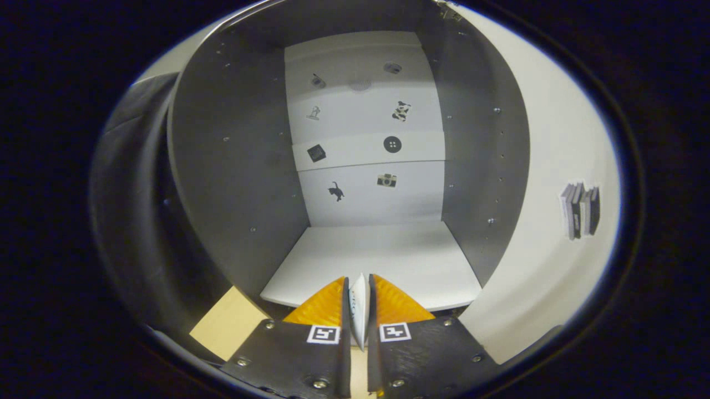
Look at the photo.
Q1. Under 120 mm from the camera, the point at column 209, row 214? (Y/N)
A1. N

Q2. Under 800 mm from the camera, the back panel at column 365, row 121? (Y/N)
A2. Y

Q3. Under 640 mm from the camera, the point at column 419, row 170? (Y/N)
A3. Y

